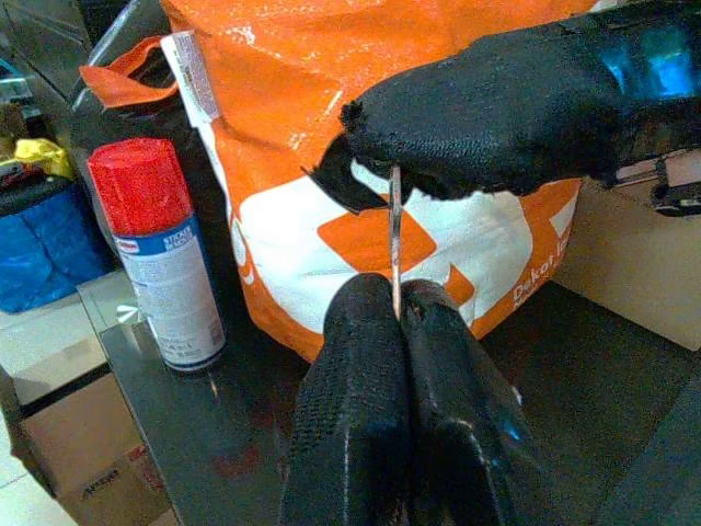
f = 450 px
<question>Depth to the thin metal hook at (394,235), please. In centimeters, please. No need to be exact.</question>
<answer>10 cm</answer>
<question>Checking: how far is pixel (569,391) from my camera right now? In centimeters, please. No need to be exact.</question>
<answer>36 cm</answer>
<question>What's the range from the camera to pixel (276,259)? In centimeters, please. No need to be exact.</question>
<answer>29 cm</answer>
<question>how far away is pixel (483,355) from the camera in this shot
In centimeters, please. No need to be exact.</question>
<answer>7 cm</answer>
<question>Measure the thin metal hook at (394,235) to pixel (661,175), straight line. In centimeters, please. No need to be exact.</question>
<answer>7 cm</answer>
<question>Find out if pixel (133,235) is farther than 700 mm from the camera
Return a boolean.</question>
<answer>false</answer>
